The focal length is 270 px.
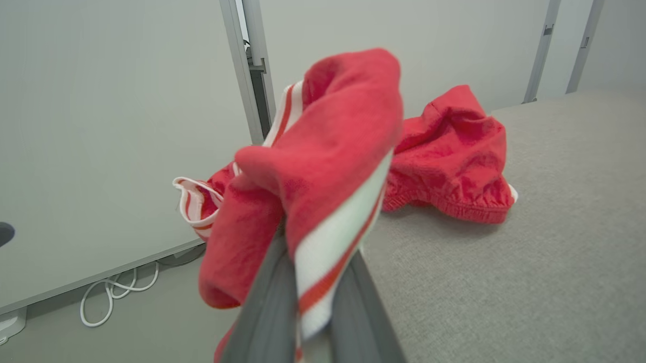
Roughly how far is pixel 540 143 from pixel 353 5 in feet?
1.638

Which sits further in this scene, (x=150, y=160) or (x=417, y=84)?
(x=417, y=84)

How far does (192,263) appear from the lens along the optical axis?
74.6 cm

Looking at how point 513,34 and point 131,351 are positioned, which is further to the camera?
point 513,34

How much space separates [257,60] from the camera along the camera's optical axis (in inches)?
23.28

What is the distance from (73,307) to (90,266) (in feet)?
0.484

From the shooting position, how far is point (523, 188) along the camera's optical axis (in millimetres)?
306

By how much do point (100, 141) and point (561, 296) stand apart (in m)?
0.728

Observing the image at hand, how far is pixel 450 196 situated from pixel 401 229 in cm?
6.2

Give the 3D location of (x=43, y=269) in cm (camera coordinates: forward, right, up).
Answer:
(56.3, -64.5, -20.3)

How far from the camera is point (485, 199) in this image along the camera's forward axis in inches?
9.17

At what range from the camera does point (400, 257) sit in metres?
0.245

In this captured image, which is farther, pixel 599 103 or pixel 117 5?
pixel 599 103

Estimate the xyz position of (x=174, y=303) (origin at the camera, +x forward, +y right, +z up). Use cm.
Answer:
(63.6, -36.7, -30.3)

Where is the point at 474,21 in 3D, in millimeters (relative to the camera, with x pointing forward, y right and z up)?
(798, 459, 488)

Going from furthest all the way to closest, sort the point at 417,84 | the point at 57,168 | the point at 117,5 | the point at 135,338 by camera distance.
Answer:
the point at 417,84 → the point at 135,338 → the point at 57,168 → the point at 117,5

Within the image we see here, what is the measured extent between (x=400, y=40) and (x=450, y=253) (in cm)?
66.3

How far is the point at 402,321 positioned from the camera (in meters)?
0.199

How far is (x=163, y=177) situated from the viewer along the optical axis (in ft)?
1.976

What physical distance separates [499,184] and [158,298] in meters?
0.769

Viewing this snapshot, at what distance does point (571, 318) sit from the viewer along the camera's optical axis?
0.597 ft

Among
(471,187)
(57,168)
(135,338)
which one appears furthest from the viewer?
(135,338)

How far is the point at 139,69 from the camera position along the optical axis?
49.5 cm
